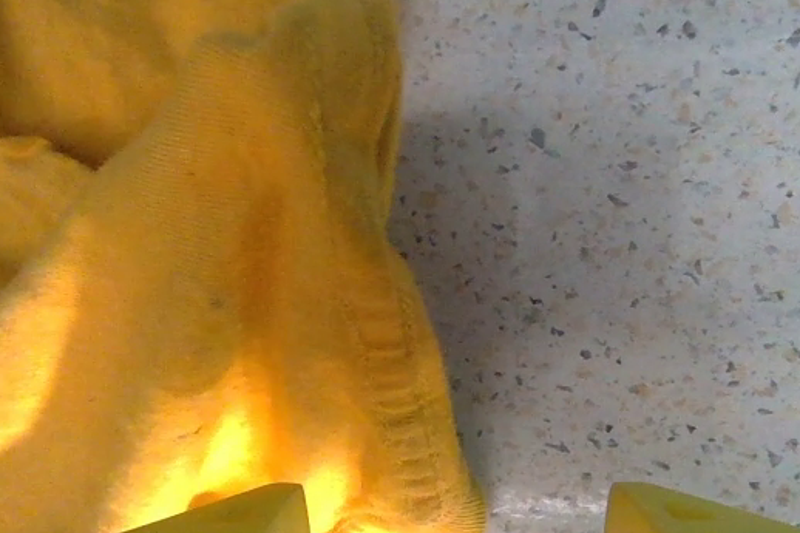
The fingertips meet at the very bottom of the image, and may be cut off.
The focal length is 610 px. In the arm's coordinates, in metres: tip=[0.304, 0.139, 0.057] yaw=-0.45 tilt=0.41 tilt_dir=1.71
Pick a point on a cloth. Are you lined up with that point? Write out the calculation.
Cloth: at (189, 319)
Going straight down, the gripper lands at: (503, 416)
Gap right in the picture ≈ -0.043 m
Gap up in the picture ≈ 0.030 m
Picture right, in the arm's axes = (cos(yaw), sin(yaw)) = (cos(-0.45), sin(-0.45)) = (0.900, -0.435)
Picture up, in the arm's axes = (-sin(yaw), cos(yaw)) = (0.435, 0.900)
Move = gap right × picture right + gap up × picture up = -0.043 × (0.900, -0.435) + 0.030 × (0.435, 0.900) = (-0.026, 0.046) m
Goal = tip + move = (0.304, 0.139) + (-0.026, 0.046) = (0.278, 0.185) m
Length of the move = √((-0.026)² + 0.046²) = 0.053 m
Lined up (within 0.02 m)? 0.053 ≥ 0.02, so no
